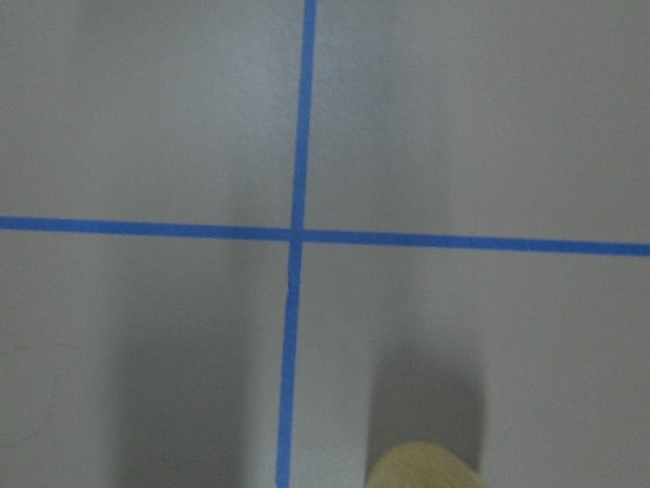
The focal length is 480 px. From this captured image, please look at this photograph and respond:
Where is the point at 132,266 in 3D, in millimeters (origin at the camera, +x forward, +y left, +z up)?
(361, 144, -17)

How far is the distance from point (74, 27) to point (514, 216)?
1.253 ft

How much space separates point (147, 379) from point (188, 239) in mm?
106

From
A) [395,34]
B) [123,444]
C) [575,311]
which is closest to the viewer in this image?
[123,444]

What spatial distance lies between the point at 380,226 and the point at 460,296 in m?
0.081

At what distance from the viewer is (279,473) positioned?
0.344m

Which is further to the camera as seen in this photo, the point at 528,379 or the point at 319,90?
the point at 319,90

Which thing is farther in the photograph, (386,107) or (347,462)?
(386,107)

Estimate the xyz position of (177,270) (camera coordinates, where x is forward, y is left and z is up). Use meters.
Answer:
(0.362, 0.111, -0.020)

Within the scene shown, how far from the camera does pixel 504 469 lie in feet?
1.149

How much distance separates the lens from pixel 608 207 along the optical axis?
0.381 m

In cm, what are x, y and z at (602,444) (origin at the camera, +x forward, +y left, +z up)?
(35.5, -20.6, -14.9)

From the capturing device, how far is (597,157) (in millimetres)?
386

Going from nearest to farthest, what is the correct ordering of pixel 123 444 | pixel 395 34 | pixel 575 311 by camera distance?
pixel 123 444, pixel 575 311, pixel 395 34

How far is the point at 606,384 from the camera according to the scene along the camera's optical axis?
14.21 inches

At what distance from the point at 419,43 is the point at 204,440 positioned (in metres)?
0.351

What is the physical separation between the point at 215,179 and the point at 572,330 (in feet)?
0.974

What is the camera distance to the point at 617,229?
378 mm

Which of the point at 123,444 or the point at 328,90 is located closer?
the point at 123,444

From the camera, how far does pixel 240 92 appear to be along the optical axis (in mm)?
383

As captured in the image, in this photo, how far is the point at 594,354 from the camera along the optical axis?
0.364 m

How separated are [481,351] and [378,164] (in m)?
0.163

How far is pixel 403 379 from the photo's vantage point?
0.357 metres
